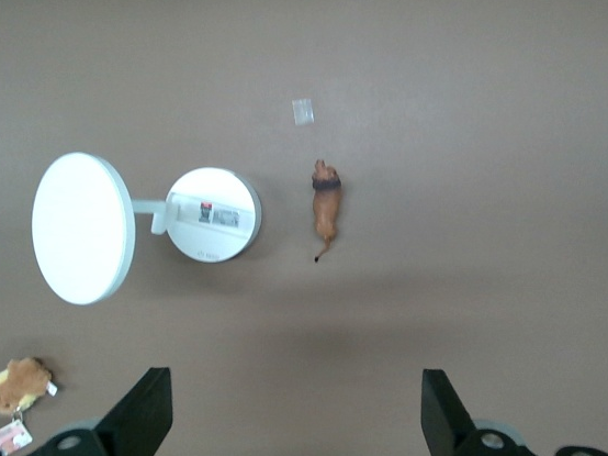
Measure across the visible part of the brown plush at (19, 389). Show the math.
Actual size ≈ 5.9 cm
Edge pixels: (2, 371), (32, 403)
Size in the image = √((32 - 2)² + (403 - 371)²) = 44 px
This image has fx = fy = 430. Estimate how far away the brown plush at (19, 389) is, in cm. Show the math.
Distance = focal length × actual size / size in the image = 430 × 5.9 / 44 = 57.7 cm
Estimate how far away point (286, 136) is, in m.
0.551
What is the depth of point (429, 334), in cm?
55.8
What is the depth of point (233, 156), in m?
0.558
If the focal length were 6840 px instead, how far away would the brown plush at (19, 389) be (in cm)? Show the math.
Distance = focal length × actual size / size in the image = 6840 × 5.9 / 44 = 917.2 cm
